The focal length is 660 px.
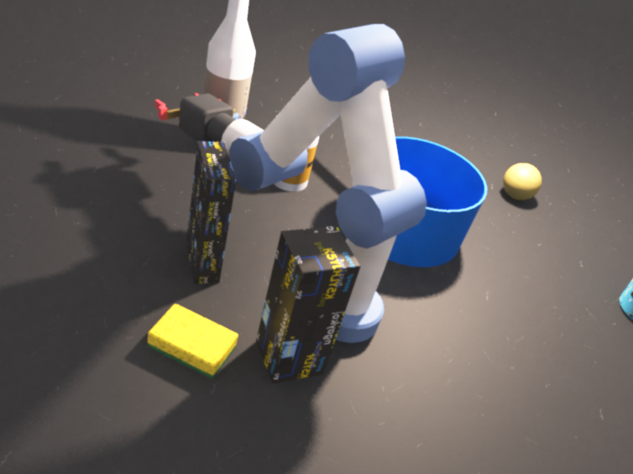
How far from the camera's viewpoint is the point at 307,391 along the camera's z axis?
2.635ft

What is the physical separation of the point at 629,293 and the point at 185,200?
2.349 feet

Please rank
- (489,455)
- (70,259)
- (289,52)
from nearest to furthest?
1. (489,455)
2. (70,259)
3. (289,52)

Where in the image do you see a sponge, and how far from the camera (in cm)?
[192, 341], 79.1 cm

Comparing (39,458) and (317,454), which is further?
(317,454)

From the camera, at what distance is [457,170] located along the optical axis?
1.106 meters

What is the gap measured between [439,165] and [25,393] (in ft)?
2.393

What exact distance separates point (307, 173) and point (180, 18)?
2.259 feet

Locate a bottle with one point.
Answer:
(232, 54)

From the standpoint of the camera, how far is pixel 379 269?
0.826 m

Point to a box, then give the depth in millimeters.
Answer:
[306, 302], 717 millimeters

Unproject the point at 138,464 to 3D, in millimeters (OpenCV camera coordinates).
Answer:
(-186, 238, 686)

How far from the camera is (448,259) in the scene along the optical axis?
3.455ft

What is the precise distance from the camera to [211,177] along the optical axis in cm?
79.5

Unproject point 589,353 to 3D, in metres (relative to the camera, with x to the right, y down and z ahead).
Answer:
(0.399, 0.171, 0.962)

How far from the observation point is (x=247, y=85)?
1.084 m

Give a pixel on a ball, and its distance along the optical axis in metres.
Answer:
[522,181], 1.201 metres

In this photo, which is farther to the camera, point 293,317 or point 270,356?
point 270,356

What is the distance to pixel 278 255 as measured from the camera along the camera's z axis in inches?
29.24

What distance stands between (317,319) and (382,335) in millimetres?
185

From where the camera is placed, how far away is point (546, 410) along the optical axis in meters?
0.861
